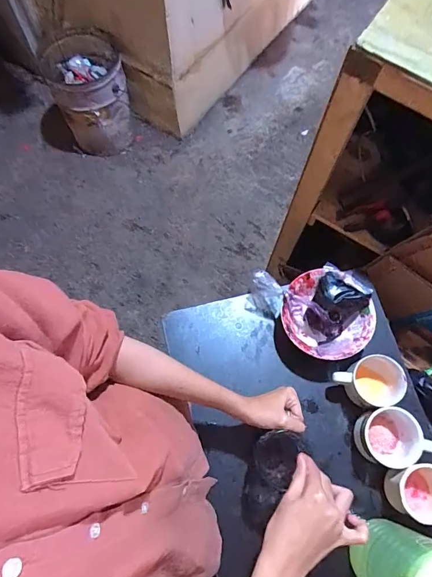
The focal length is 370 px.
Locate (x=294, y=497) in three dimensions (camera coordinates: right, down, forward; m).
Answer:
(0.085, 0.226, 0.380)

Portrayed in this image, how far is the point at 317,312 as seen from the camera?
1.962ft

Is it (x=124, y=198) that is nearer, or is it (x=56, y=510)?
(x=56, y=510)

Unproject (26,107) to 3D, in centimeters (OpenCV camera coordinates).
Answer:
(-78.1, -74.0, 161.3)

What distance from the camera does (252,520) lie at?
1.786 ft

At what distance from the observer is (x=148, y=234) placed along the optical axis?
1461 millimetres

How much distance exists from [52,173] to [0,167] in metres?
0.221

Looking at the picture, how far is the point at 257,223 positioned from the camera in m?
1.496

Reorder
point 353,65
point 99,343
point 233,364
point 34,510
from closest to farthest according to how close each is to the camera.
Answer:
point 34,510
point 99,343
point 353,65
point 233,364

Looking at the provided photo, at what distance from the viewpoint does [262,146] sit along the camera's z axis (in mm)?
1611

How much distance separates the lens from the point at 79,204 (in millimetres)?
1499

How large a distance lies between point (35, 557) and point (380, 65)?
59.7cm

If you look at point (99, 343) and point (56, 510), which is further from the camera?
point (99, 343)

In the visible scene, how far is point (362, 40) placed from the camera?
473mm

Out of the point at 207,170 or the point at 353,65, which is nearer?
the point at 353,65

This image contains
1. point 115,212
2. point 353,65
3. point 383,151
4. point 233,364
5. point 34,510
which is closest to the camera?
point 34,510

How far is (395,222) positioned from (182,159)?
1.041m

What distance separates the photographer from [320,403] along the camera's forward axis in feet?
1.976

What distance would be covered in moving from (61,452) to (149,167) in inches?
56.95

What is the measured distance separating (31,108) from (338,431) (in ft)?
5.605

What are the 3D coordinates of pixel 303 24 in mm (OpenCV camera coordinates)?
(424, -1257, 1866)

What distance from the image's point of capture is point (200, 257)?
1.462 m

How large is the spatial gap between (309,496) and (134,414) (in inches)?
8.15
